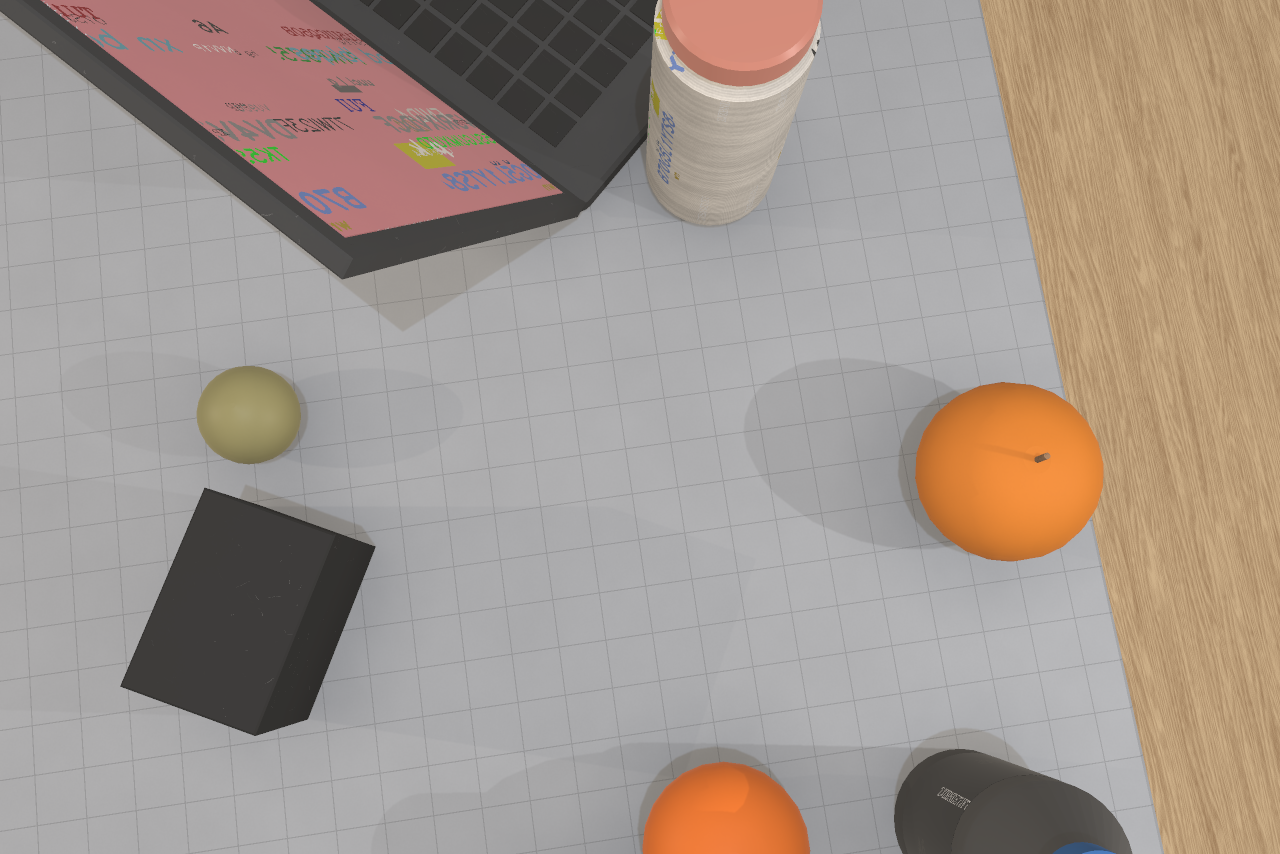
### Give me the range from the camera to the ball at (248,414). Report lengths in inches.
18 inches

### Give me the range from the camera to the box at (248,616). Report lengths in inches.
16 inches

### Give me the range from the camera to pixel (1059,757). Report lengths in inches.
19 inches

### Give me the range from the camera to pixel (1055,404). Report lengths in inches.
18 inches

### Give me the range from the camera to pixel (472,250). Report lengths in inches.
20 inches

